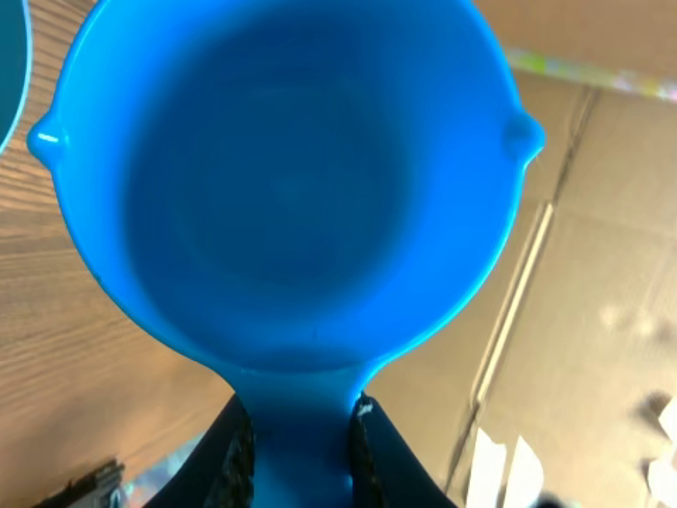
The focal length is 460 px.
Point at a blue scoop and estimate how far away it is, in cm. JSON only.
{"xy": [287, 143], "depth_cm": 11.6}
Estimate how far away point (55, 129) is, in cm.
8.0
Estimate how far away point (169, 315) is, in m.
0.088
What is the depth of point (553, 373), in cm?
78.1
